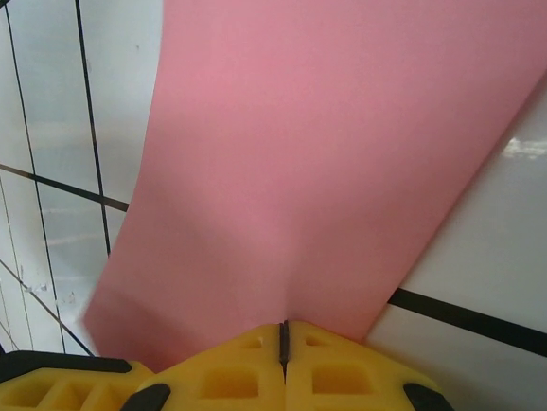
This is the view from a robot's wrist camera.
Seen from the camera, the spot at pixel (42, 48) lies at a depth of 0.18 m.
Measured from the camera, the spot at pixel (349, 365) is 0.07 m away.
Compared with the spot at pixel (421, 77), the spot at pixel (184, 187) is farther from the lens by 0.05 m.
Relative to the camera, the spot at pixel (223, 314) sits at a depth of 0.11 m.
The spot at pixel (189, 205) is at a depth of 0.12 m.
